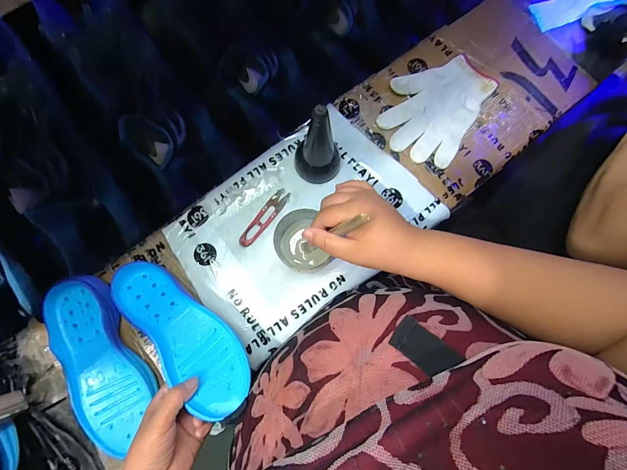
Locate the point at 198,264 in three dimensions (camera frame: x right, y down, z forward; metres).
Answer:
(-0.167, 0.043, 0.437)

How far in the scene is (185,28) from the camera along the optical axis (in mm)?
564

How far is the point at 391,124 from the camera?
0.482 m

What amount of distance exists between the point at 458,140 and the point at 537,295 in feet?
0.971

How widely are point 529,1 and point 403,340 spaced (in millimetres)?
676

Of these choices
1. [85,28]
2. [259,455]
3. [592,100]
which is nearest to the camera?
[259,455]

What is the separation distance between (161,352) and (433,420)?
0.307 meters

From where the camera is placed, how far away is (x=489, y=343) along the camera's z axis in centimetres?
26.3

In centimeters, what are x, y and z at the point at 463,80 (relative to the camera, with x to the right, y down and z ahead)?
(24.6, -25.5, 49.9)

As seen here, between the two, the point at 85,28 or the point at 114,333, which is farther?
the point at 85,28

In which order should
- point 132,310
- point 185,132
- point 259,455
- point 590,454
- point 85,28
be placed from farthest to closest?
point 85,28 → point 185,132 → point 132,310 → point 259,455 → point 590,454

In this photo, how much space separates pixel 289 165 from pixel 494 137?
1.102 ft

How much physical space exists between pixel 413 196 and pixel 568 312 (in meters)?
0.250

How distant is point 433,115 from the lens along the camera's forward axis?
48.5 cm

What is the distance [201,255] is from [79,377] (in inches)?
8.41

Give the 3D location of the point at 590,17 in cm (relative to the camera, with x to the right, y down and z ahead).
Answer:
(48.0, -37.7, 52.5)

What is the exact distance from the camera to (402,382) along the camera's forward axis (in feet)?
0.791

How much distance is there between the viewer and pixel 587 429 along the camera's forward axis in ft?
0.479

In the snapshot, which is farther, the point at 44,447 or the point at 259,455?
the point at 44,447

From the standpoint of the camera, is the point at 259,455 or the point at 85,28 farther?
the point at 85,28

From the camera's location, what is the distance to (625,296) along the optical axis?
242 mm

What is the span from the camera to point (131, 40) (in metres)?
0.569

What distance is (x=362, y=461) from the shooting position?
0.566ft
